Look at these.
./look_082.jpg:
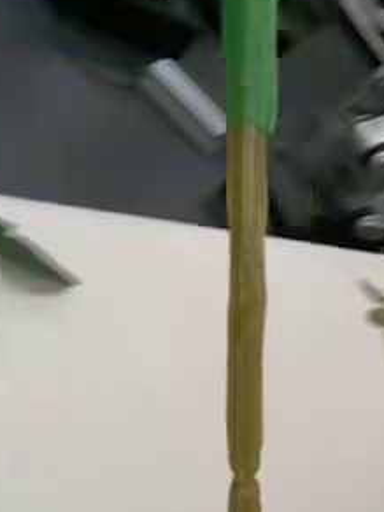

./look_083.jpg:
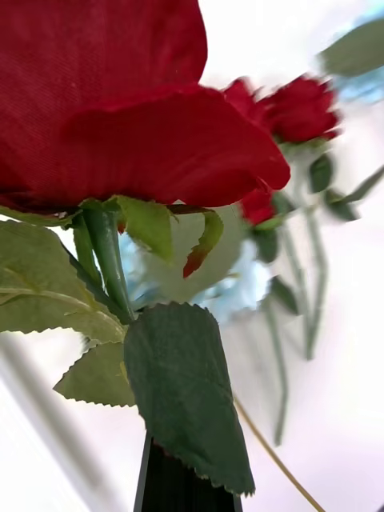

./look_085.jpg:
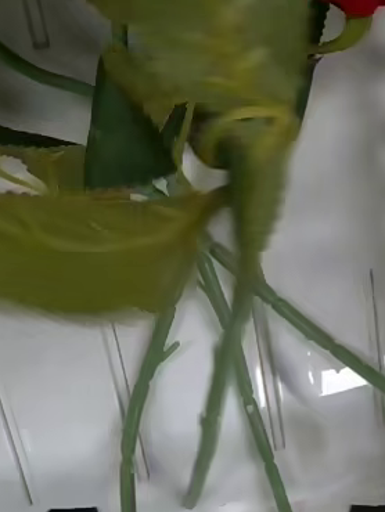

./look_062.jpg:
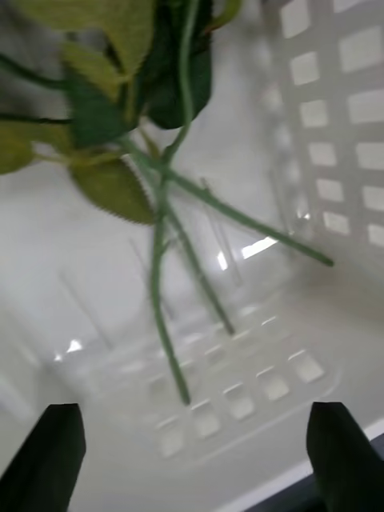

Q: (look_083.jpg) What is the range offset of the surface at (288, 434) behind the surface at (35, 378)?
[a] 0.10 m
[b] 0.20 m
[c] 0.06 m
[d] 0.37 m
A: c
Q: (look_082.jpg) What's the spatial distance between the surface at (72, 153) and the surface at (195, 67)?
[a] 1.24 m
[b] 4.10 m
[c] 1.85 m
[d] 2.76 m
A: a
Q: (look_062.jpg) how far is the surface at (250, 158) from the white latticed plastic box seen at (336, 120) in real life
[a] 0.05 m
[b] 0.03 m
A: a
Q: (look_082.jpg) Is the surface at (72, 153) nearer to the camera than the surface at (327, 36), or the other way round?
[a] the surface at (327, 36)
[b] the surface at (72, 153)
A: b
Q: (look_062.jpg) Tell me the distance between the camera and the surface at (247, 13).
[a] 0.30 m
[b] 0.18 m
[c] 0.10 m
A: b
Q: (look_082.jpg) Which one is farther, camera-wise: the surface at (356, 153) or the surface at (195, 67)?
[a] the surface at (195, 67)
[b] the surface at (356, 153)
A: a
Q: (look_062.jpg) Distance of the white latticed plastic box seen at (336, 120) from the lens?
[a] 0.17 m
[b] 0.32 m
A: a
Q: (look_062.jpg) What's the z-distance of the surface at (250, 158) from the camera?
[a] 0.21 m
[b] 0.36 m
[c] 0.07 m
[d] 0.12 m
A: a
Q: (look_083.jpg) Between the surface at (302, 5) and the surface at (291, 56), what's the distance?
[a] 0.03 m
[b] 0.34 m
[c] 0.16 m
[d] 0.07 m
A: d
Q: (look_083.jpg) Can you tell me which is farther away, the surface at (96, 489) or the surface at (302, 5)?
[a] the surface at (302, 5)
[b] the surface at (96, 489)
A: a
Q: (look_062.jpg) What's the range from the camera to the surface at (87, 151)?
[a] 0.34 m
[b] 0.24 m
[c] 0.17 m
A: c
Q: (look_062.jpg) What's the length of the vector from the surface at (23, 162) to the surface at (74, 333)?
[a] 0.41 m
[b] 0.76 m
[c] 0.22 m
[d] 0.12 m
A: d
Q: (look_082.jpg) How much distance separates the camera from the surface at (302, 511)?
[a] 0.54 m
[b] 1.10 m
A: a
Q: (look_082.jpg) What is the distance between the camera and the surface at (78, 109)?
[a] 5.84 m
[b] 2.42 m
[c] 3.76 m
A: b
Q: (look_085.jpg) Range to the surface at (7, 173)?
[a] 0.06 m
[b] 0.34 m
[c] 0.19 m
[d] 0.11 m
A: c
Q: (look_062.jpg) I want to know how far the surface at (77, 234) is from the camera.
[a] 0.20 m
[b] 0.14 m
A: a
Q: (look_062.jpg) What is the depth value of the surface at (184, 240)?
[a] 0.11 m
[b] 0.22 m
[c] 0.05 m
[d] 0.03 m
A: b
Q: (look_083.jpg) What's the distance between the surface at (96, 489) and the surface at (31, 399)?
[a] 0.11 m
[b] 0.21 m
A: a
